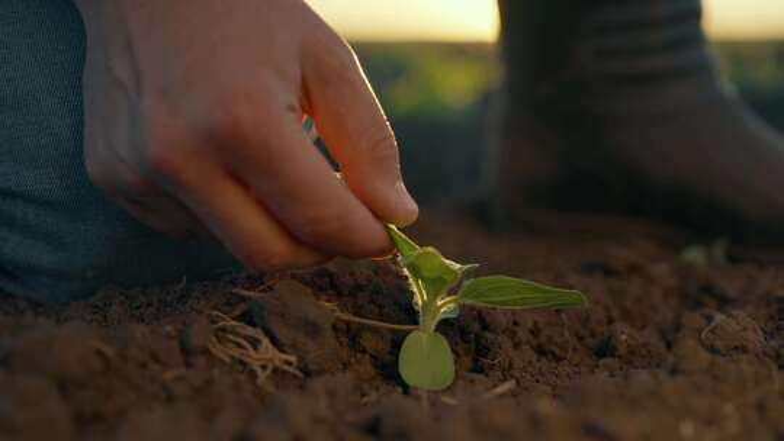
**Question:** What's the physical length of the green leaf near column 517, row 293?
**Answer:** 1.5 in

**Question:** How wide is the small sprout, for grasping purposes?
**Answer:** 2.2 in

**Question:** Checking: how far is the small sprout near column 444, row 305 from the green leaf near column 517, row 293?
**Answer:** 0.9 in

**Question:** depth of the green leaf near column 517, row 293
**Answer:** 16.6 in

